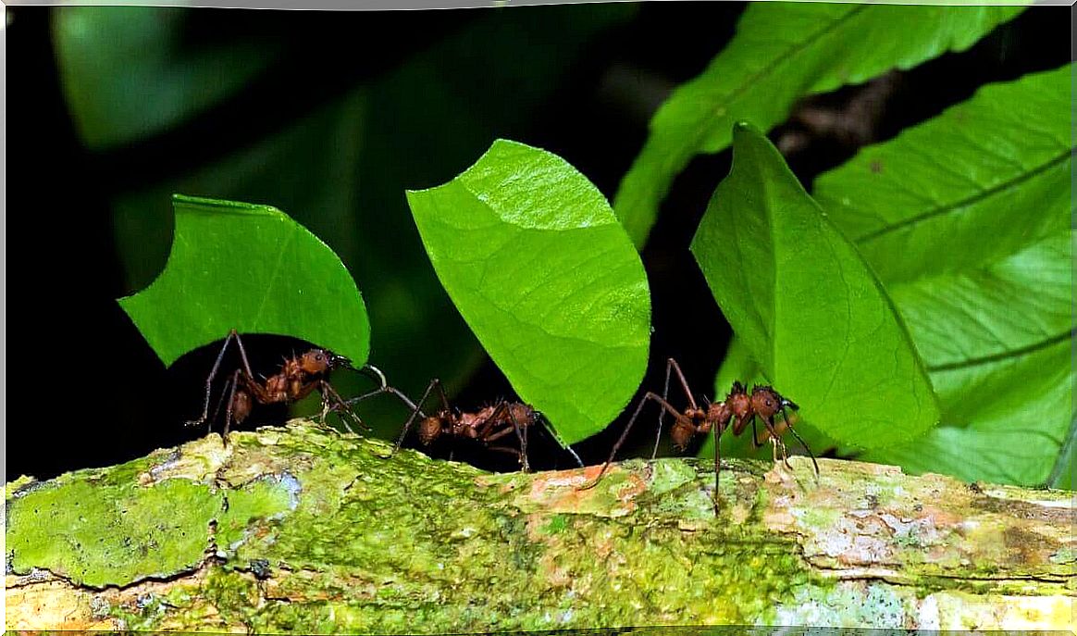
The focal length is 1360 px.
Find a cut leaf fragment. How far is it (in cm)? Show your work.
Pixel: (808, 305)
Opposite edges: (734, 130), (898, 441)
Size in pixels = sqrt((898 - 734)^2 + (441 - 130)^2) = 352 px
Actual size ≈ 2.0 cm
Distance = focal length * actual size / size in pixels = 1360 * 2.0 / 352 = 7.7 cm
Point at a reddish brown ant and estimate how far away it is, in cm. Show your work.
Pixel: (468, 421)
Opposite edges: (348, 400), (583, 463)
Size in pixels = sqrt((583 - 348)^2 + (463 - 400)^2) = 243 px
Actual size ≈ 1.5 cm
Distance = focal length * actual size / size in pixels = 1360 * 1.5 / 243 = 8.4 cm
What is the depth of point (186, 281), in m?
0.085
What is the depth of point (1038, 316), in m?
0.093
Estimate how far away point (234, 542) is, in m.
0.073
